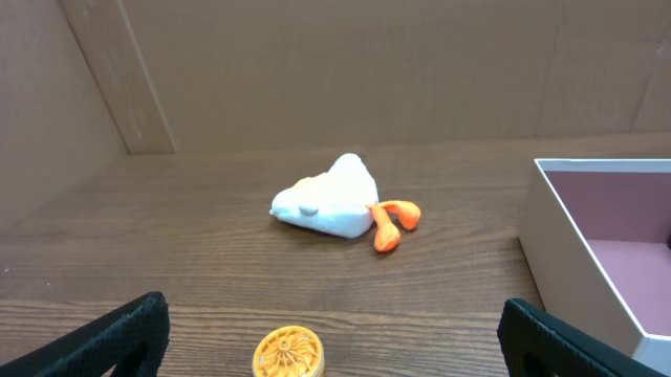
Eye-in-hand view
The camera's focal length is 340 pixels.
In the photo, does the yellow disc at (287, 354) appear to the left of the hand? Answer yes or no.
Answer:
Yes
If the end effector travels 4 centimeters straight along where it's pointed, does it stop short of the yellow disc at (287, 354)? Answer yes or no.
Answer:
Yes
In the robot's wrist image, does the tool tip move up or down to aim at the yellow disc at (287, 354)?
Answer:
Down, toward the yellow disc at (287, 354).
